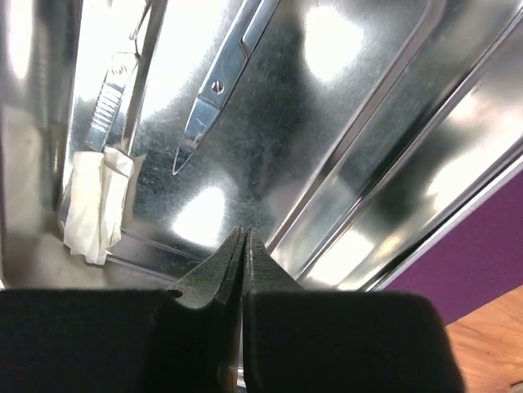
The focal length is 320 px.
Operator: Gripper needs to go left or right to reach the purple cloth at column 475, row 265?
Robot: My answer: right.
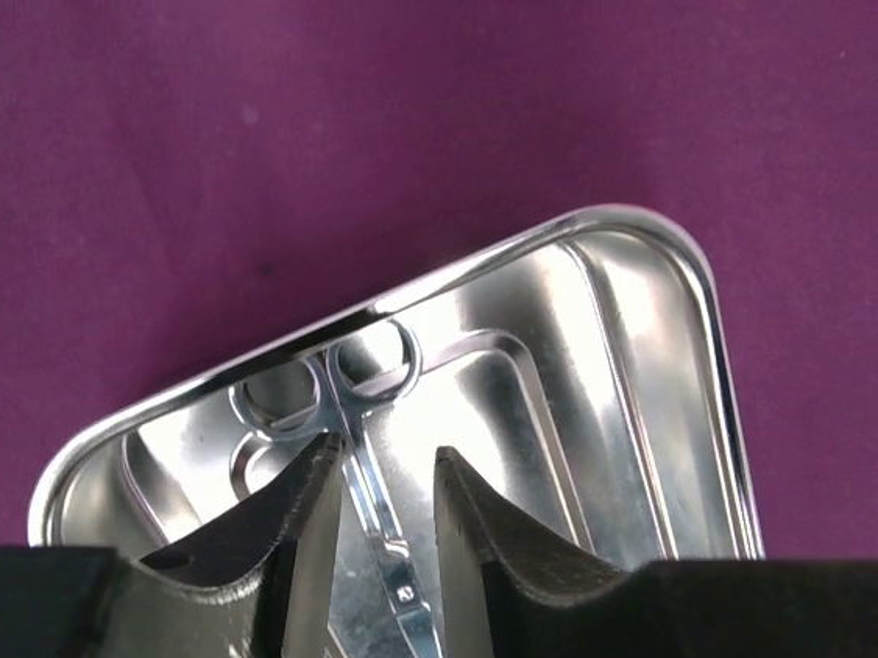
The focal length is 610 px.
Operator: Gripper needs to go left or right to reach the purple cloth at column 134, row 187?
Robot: My answer: left.
